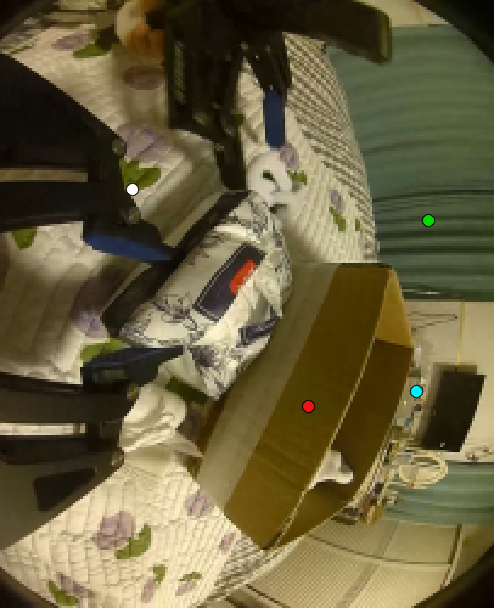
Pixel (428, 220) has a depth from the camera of 138.0 cm.
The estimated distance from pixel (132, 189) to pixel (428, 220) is 216.8 cm.
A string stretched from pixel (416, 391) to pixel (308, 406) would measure 169.1 cm.
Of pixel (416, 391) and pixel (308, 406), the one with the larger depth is pixel (416, 391).
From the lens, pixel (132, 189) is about 13.2 cm away.
